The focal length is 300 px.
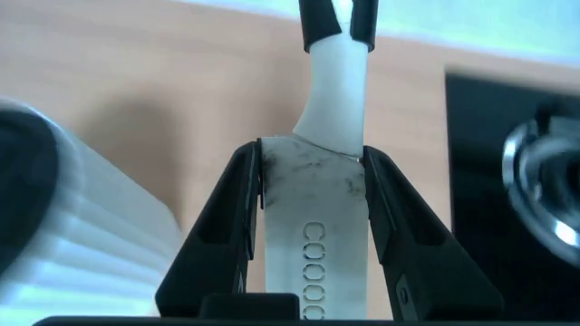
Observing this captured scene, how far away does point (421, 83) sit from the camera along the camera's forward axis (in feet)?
1.678

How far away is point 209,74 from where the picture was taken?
503mm

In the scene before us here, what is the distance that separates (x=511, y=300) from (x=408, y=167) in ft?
0.651

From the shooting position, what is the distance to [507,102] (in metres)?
0.485

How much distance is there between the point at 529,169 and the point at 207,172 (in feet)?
1.491

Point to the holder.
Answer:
(62, 225)

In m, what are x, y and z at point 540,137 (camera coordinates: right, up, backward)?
(0.375, 0.039, -0.435)

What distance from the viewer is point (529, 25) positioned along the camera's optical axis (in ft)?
1.517

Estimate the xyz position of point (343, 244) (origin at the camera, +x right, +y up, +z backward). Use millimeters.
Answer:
(24, -35, -128)

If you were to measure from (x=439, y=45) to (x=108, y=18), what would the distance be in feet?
1.949

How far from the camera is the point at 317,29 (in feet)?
0.415

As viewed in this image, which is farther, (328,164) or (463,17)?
(463,17)

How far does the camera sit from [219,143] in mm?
442

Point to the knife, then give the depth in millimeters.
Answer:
[335, 91], 127 millimeters

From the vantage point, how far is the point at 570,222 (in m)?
0.376

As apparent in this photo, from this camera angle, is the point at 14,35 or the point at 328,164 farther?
the point at 14,35

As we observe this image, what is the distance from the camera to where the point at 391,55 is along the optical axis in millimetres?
529

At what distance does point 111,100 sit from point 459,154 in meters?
0.554
